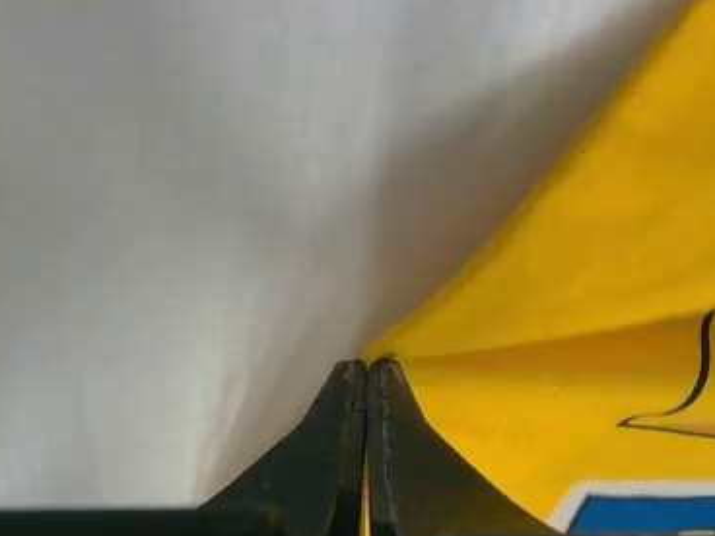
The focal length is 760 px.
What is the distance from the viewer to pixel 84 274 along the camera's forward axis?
16.0 centimetres

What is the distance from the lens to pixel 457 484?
85 mm

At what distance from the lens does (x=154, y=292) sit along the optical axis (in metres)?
0.164

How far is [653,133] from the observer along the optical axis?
0.148m

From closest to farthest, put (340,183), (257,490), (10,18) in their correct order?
(257,490) → (10,18) → (340,183)

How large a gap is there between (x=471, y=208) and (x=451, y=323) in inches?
1.00

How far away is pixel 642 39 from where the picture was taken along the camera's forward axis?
144 millimetres

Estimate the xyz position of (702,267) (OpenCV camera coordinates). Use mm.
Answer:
(72, 0, 158)

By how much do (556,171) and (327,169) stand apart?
0.047 m

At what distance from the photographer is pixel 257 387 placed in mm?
182

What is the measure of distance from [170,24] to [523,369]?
0.102m

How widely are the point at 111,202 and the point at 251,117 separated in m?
0.034

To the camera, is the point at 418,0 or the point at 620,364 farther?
the point at 620,364

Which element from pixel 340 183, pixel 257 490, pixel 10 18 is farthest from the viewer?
pixel 340 183

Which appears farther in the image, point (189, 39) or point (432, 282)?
point (432, 282)

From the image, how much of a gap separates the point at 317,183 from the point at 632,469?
110 mm

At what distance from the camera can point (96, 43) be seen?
0.441 ft

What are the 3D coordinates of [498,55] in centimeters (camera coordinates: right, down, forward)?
(2.6, -4.0, 14.3)

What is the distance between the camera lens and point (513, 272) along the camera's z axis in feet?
0.527

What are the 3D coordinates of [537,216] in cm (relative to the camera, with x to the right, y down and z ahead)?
(3.7, -1.1, 15.6)

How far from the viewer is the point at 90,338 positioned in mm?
169

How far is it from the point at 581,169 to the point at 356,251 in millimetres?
49
